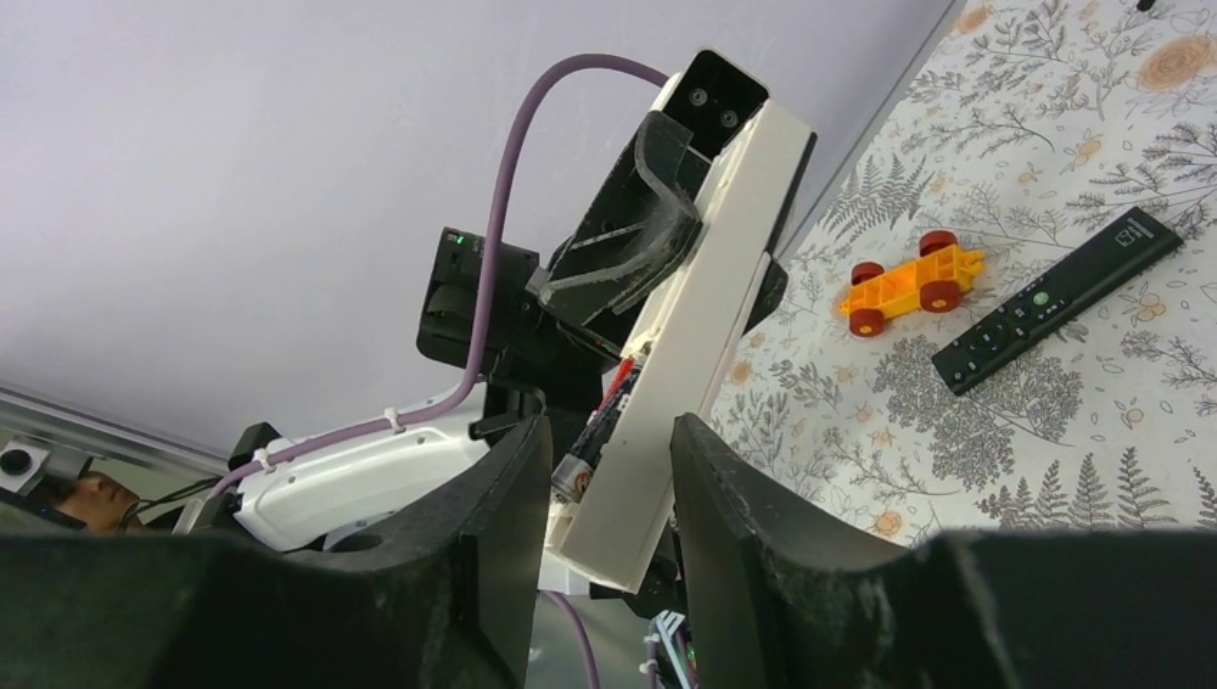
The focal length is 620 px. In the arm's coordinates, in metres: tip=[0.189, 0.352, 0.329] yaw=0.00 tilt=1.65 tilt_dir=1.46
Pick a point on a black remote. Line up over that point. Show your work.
Black remote: at (1134, 243)
Spot straight below the gripper: (621, 432)
Error right in the picture ~ 0.111 m
Error up in the picture ~ 0.218 m
Picture right, in the arm's axes = (cos(yaw), sin(yaw)) = (cos(0.00), sin(0.00)) = (1.000, 0.000)
Picture up, in the arm's axes = (-sin(yaw), cos(yaw)) = (0.000, 1.000)
Move = error right * picture right + error up * picture up = 0.111 * (1.000, 0.000) + 0.218 * (0.000, 1.000) = (0.111, 0.218) m
New position = tip + move = (0.189, 0.352) + (0.111, 0.218) = (0.300, 0.570) m
Distance to move = sqrt(0.111**2 + 0.218**2) = 0.245 m
Already lined up (within 0.02 m)? 0.245 >= 0.02, so no
